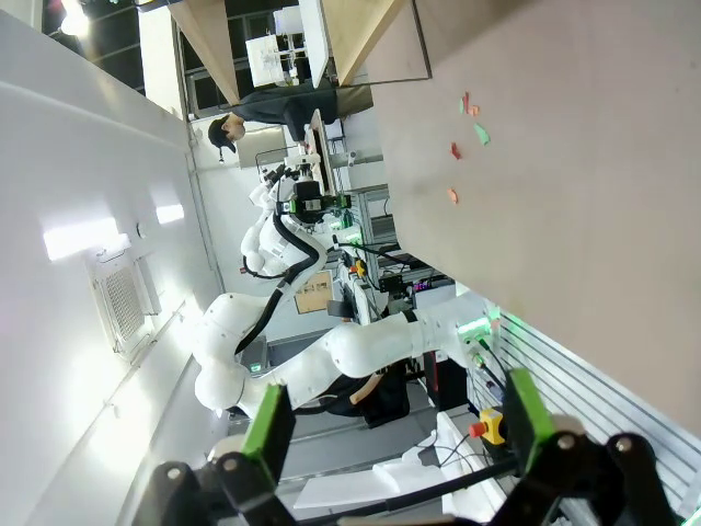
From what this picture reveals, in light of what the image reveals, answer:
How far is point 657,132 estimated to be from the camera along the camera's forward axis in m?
0.23

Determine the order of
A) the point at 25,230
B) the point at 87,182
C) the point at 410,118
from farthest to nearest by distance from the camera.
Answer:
the point at 87,182, the point at 25,230, the point at 410,118

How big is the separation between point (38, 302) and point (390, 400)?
2.52 m

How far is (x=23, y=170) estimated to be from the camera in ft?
5.92

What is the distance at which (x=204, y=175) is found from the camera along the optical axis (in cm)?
661.1

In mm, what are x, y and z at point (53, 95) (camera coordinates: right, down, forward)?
(-2131, -1308, 2173)

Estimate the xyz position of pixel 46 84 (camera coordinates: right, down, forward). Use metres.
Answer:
(-2.140, -1.364, 2.075)

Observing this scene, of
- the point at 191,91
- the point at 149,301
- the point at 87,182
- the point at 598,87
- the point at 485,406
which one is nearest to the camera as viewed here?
the point at 598,87

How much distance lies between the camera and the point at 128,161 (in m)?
3.68

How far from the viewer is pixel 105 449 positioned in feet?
6.64

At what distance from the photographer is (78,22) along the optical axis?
3.50 meters

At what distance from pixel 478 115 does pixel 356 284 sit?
2418 millimetres

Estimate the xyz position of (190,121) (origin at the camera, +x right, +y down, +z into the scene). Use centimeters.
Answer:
(-271.6, -271.7, 642.3)

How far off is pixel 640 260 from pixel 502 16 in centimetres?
31.5

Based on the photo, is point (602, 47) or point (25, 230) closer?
point (602, 47)

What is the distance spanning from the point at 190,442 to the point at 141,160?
3134 millimetres

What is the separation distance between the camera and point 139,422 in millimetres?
2612

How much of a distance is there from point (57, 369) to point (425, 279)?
93.27 inches

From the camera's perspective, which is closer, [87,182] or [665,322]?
[665,322]

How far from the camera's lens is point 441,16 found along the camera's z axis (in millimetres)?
509

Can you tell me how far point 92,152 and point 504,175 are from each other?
11.277 feet

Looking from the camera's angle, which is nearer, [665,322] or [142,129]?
[665,322]

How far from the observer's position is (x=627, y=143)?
0.26 metres
